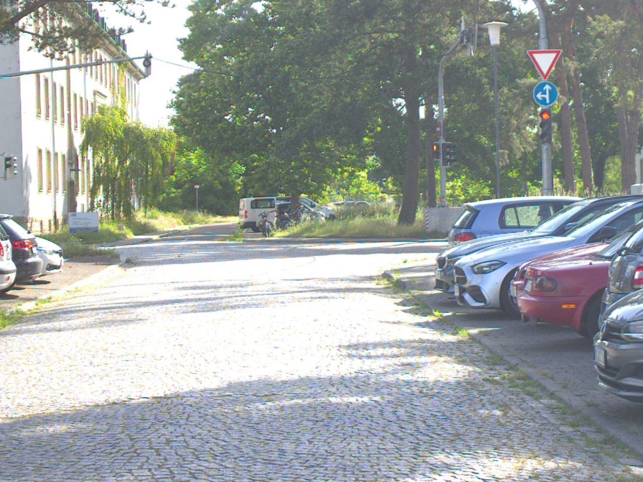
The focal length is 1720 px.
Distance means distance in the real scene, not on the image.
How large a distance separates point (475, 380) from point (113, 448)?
5.04 meters

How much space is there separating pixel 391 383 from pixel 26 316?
10.5 metres

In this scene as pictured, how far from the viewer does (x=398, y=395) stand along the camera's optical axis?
13.6 metres

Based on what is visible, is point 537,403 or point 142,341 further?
point 142,341

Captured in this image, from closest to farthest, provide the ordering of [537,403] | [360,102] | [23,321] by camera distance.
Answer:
[537,403] < [23,321] < [360,102]

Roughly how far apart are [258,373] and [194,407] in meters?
2.49

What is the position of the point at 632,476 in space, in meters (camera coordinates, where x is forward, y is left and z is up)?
(9.94, -1.78, -1.35)

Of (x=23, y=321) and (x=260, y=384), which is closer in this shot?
(x=260, y=384)

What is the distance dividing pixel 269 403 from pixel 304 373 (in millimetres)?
2273

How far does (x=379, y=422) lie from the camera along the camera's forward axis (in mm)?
11813

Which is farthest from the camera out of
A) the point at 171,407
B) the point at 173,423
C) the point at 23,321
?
the point at 23,321

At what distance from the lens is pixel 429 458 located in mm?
10266

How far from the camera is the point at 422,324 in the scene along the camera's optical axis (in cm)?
2142

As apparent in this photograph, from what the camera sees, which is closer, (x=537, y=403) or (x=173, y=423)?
(x=173, y=423)

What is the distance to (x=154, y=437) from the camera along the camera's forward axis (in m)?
11.0

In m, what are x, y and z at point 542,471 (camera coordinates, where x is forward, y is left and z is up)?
(9.84, -1.26, -1.31)

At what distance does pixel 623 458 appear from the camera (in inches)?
418

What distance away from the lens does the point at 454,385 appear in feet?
47.1

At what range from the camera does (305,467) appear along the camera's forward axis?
975 cm

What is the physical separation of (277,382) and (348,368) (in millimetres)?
1229

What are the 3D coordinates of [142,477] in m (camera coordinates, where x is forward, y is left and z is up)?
(9.42, 0.98, -1.29)

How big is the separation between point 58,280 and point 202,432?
2396 cm

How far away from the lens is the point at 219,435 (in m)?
11.1
